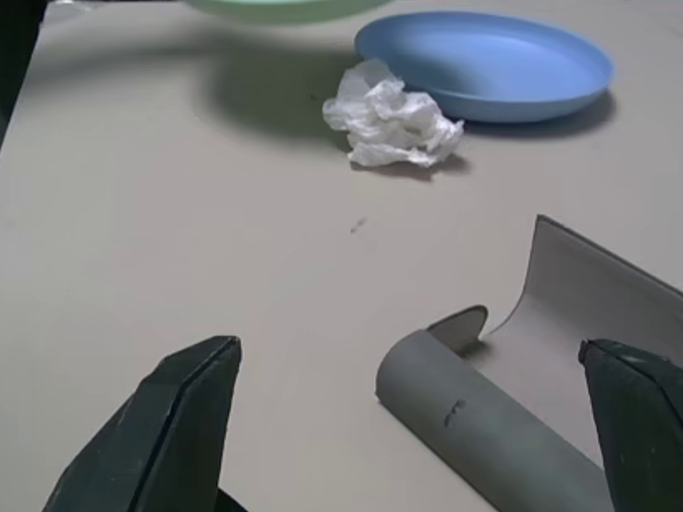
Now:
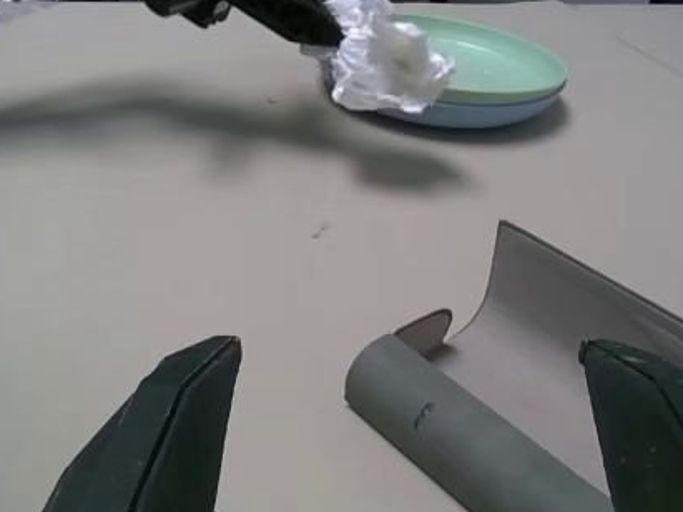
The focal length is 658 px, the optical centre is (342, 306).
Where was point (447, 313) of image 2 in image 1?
[482, 309]
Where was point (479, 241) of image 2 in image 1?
[519, 235]
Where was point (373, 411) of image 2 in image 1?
[403, 407]
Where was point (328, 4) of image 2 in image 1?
moved
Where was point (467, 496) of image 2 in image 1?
[498, 495]
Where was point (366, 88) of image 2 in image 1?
moved
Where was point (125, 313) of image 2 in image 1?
[162, 306]
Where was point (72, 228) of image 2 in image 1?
[113, 222]
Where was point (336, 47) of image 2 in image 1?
moved
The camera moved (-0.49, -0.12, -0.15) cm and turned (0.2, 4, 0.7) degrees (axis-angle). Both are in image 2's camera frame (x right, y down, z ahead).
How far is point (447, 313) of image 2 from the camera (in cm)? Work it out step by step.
Same point in image 1: (482, 309)
Lens distortion: small
Without the rotation = (482, 309) rotated by (-0.2, -4, -0.7) degrees = (435, 310)
Disparity in x = 435 - 447 = -12 px
Pixels from centre = 435 - 342 = 93 px
Depth = (focal length * move right - pixels from centre * move ahead) / disparity = (658 * (-0.49) - 93 * (-0.15)) / (-12) = (-322.42 - (-13.95)) / (-12) = -308.47 / (-12) = 25.7 cm
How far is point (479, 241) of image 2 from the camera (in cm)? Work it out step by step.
Same point in image 1: (519, 235)
Lens distortion: small
Without the rotation = (519, 235) rotated by (-0.2, -4, -0.7) degrees = (470, 237)
Disparity in x = 470 - 479 = -9 px, too small to triangulate
Estimated depth: about 34.4 cm
